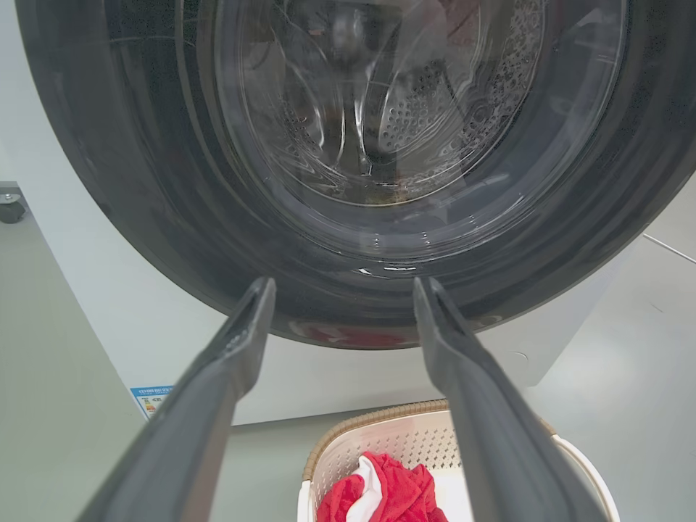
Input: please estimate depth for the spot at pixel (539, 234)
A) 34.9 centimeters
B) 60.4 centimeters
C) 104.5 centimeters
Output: A)
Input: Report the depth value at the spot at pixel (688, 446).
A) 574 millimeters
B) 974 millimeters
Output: A)
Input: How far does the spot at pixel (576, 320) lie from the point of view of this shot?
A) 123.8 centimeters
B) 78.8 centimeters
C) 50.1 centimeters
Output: C)
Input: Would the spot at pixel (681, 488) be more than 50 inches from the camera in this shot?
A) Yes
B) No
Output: B)
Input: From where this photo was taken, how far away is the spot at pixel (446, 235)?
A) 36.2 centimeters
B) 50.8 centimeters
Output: A)
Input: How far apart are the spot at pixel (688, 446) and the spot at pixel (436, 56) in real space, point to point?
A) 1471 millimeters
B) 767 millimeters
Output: B)
